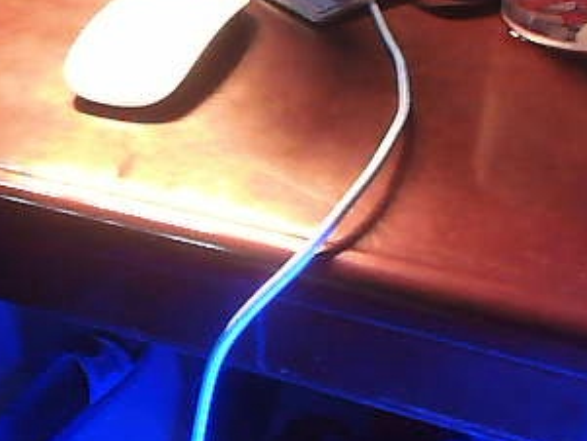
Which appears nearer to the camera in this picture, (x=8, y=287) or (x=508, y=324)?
(x=508, y=324)

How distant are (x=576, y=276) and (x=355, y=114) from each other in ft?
0.386

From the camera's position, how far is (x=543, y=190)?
0.320 metres

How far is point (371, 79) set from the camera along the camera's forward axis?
0.384 meters

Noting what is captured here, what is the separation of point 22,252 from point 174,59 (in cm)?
10.8

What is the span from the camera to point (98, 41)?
0.397m

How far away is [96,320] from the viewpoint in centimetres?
34.2

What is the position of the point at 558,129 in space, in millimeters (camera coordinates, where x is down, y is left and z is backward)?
(-36, -104, -351)

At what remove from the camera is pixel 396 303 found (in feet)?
0.940

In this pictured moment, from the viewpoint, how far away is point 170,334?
33.0cm

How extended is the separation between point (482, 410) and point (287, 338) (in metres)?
0.069

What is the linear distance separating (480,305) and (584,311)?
0.030 m

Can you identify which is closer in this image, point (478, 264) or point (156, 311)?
point (478, 264)

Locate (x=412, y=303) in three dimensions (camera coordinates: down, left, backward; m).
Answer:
(0.027, -0.038, -0.285)

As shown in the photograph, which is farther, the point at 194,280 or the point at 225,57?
the point at 225,57

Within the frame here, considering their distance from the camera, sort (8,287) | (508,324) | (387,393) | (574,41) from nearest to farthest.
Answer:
(508,324)
(387,393)
(8,287)
(574,41)

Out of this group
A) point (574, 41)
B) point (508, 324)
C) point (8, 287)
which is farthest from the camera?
point (574, 41)

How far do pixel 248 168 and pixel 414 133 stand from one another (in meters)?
0.068

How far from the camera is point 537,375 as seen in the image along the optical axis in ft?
0.920

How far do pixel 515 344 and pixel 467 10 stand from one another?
0.695 ft

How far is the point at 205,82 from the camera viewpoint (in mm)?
385

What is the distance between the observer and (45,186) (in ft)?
1.075

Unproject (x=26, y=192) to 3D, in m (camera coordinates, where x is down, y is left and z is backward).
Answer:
(-0.011, 0.099, -0.326)
